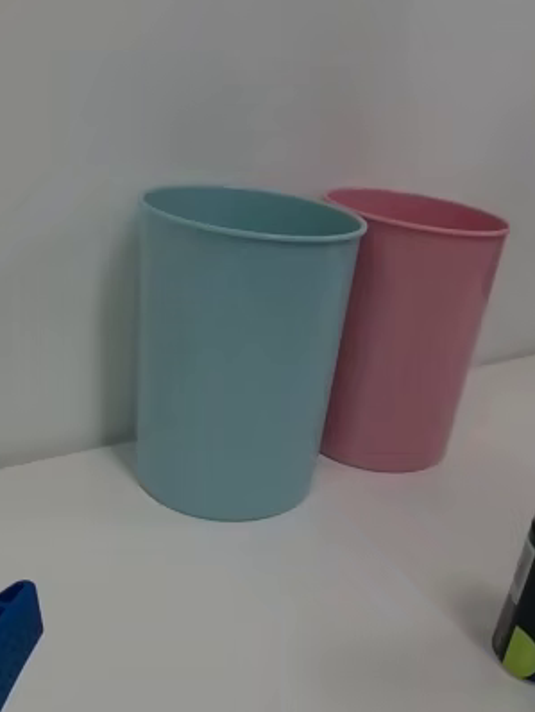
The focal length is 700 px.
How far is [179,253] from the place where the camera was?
1.505 ft

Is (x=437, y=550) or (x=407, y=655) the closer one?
(x=407, y=655)

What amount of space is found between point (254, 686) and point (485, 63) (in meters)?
0.617

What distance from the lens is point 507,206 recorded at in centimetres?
79.3

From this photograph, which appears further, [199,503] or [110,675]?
[199,503]

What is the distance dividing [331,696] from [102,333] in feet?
1.090

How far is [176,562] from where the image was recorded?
0.471 meters

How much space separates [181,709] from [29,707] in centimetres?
7.6

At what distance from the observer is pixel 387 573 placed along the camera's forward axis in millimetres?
486

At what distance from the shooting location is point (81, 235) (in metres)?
0.537

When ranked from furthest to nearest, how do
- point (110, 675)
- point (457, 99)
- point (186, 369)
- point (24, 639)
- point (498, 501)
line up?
1. point (457, 99)
2. point (498, 501)
3. point (186, 369)
4. point (110, 675)
5. point (24, 639)

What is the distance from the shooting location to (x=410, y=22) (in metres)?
0.638

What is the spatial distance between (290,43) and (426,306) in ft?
0.786

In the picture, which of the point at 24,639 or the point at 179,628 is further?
the point at 179,628

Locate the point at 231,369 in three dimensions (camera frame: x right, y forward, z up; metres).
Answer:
(-0.024, 0.475, -0.010)

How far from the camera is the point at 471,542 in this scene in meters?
0.530

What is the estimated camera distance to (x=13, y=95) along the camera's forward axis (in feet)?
1.579

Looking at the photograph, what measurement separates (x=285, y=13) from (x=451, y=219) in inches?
9.08

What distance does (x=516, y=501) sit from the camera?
0.591 m

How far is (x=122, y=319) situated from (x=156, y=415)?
0.106 m

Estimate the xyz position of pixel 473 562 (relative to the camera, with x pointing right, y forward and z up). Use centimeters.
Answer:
(15.3, 50.8, -15.4)

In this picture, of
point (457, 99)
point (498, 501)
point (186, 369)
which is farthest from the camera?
point (457, 99)

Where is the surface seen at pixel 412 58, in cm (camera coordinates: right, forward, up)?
(13.3, 65.3, 27.3)
